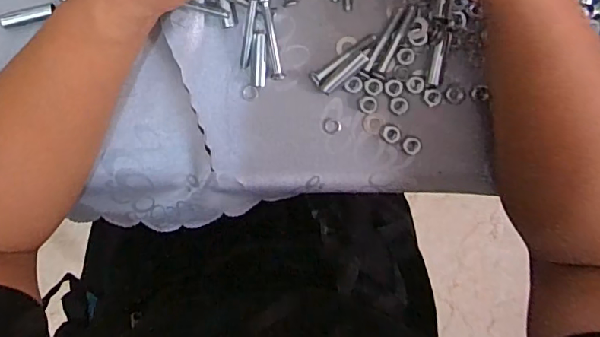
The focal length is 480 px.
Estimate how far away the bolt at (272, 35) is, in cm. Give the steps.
Edges: (264, 0), (278, 80)
True span ≈ 5.8 cm
Span in the image = sqrt((278 - 264)^2 + (80 - 0)^2) = 81 px
Depth = focal length * true span / span in the image = 480 * 5.8 / 81 = 34.4 cm
